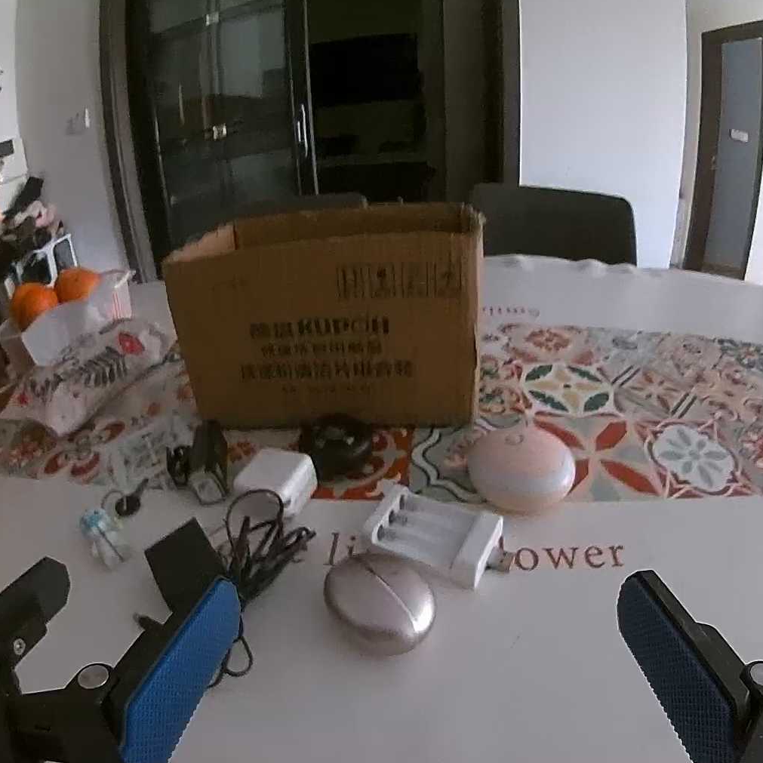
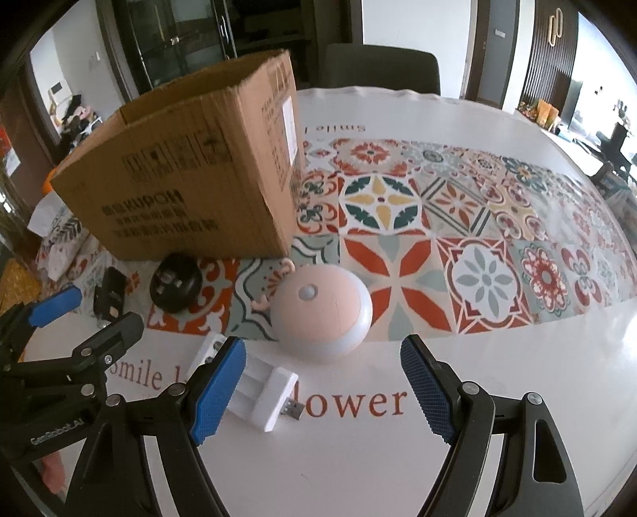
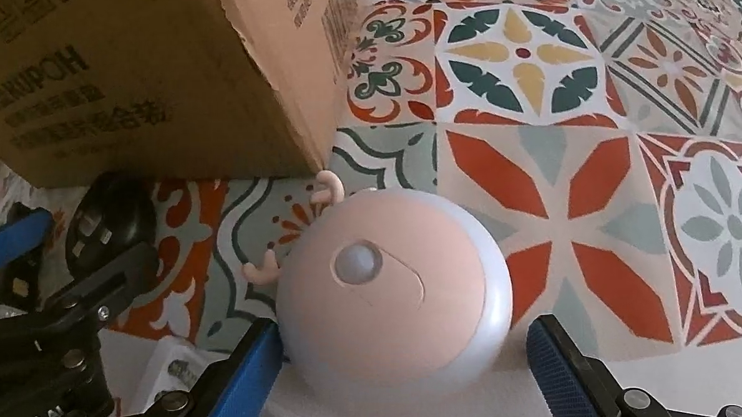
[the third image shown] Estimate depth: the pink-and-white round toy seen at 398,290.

About 0.097 m from the camera.

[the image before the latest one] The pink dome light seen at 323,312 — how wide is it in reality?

Close to 0.070 m.

